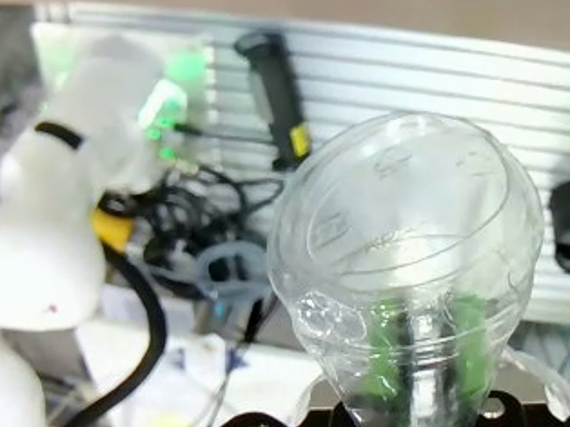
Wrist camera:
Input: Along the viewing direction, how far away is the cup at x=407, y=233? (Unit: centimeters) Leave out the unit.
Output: 11.0
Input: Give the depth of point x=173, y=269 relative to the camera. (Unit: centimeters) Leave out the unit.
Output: 104.7
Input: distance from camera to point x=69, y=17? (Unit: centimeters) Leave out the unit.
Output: 81.1
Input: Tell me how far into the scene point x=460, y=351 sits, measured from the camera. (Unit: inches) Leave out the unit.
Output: 3.9
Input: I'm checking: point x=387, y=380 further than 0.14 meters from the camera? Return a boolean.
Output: false
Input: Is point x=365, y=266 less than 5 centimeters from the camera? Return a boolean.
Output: false
